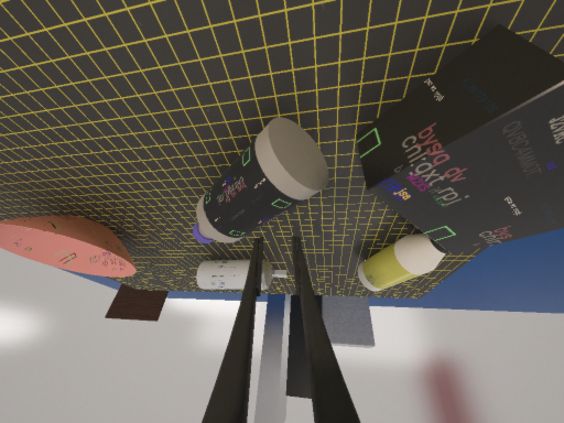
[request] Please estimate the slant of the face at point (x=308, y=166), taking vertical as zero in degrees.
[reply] ~0 deg
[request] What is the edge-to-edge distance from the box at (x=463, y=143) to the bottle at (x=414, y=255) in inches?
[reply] ~1 inch
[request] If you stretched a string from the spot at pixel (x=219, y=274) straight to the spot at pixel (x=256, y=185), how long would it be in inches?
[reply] ~11 inches
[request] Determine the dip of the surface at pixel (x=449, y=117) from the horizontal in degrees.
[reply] ~90 deg
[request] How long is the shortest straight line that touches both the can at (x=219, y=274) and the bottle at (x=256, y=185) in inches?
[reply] ~5 inches
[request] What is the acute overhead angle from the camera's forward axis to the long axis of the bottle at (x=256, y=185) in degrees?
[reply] ~38 deg
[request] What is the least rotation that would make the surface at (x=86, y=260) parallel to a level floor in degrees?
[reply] ~44 deg
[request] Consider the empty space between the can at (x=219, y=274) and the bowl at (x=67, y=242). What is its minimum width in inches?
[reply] ~4 inches
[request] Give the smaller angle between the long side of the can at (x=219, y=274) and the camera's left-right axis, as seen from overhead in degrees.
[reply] ~13 deg
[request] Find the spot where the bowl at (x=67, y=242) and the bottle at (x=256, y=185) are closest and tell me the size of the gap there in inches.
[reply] ~5 inches
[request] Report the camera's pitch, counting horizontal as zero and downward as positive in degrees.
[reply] ~35 deg
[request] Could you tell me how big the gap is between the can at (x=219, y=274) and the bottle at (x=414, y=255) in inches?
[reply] ~6 inches
